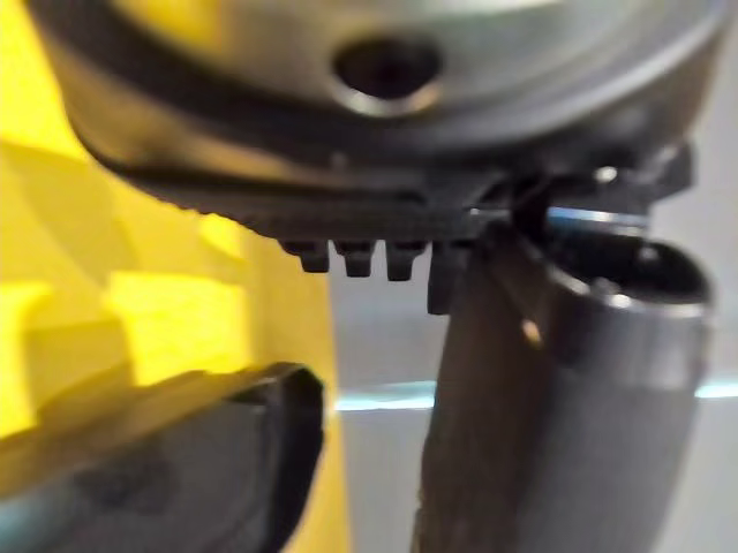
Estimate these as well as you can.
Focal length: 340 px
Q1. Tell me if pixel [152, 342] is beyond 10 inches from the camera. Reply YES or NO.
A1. NO

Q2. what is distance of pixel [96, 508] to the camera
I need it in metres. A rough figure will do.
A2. 0.09 metres

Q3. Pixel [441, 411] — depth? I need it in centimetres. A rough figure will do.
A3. 8 centimetres

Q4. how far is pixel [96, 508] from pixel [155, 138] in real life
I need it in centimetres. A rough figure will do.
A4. 10 centimetres

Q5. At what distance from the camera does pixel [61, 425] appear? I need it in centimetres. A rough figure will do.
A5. 10 centimetres

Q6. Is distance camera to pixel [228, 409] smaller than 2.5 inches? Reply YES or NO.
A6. NO

